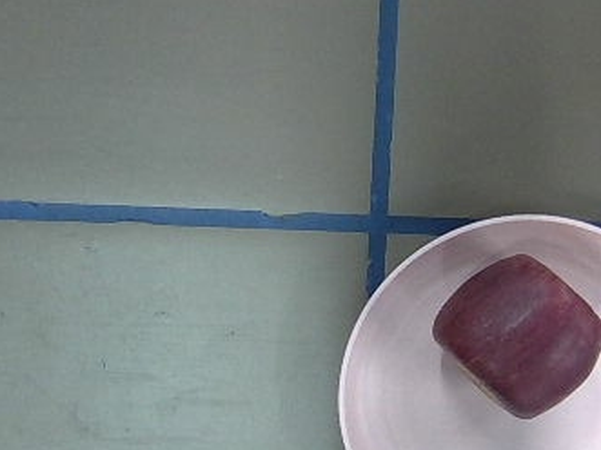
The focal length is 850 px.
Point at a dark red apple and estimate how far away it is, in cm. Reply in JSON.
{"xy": [516, 325], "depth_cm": 40.1}
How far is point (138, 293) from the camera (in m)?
0.48
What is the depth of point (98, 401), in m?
0.49
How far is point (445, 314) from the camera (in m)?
0.42
